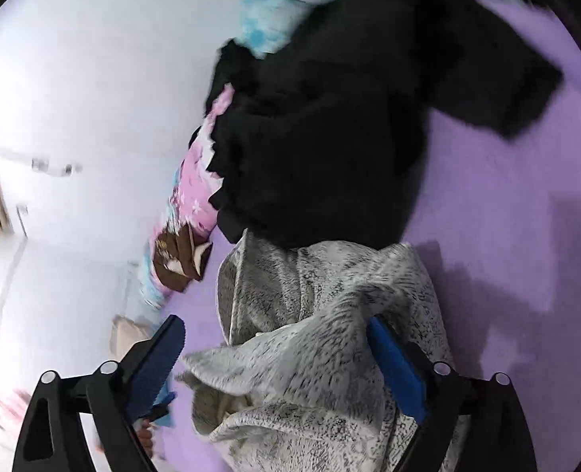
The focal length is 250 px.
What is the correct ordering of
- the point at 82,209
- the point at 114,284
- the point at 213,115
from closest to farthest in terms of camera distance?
the point at 213,115, the point at 82,209, the point at 114,284

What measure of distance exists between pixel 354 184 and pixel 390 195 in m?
0.036

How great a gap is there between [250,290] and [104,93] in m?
1.165

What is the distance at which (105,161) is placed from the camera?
1010 millimetres

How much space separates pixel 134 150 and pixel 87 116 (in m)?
0.340

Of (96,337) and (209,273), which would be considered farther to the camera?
(96,337)

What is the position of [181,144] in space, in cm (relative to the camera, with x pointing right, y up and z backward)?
(-52.8, 45.8, -107.0)

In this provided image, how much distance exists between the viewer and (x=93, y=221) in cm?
129.1

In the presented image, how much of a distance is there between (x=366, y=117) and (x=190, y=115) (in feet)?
3.418

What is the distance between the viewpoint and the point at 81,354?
1094 mm

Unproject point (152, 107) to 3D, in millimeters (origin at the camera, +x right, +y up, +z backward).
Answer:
(-615, 604, -880)

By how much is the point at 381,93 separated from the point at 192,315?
3.084ft

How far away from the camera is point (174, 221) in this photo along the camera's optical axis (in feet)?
3.595

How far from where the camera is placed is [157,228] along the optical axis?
4.095ft

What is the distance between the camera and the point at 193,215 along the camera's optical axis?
0.894 meters

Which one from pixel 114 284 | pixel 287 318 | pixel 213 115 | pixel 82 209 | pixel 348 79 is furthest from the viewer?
pixel 114 284

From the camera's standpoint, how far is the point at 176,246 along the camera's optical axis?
99.7 centimetres

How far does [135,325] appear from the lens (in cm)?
137.8

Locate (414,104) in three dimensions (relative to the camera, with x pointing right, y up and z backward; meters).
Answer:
(0.117, 0.125, -0.186)

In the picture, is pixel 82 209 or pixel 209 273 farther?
pixel 82 209

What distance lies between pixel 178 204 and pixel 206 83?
1.837 ft

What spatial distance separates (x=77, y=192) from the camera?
3.545 ft

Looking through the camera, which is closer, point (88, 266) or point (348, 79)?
point (348, 79)
